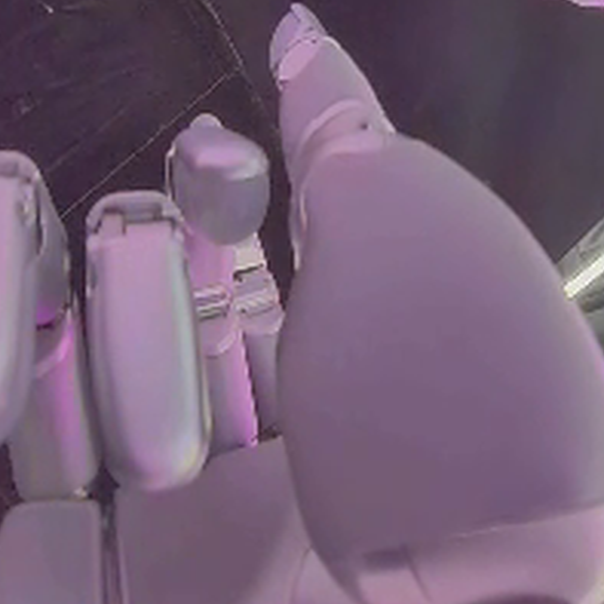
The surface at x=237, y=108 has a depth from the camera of 109.2 cm.
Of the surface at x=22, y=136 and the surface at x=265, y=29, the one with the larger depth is the surface at x=265, y=29.
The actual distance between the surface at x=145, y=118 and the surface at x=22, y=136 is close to 29.7 cm.
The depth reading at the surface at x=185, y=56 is 96.2 cm.
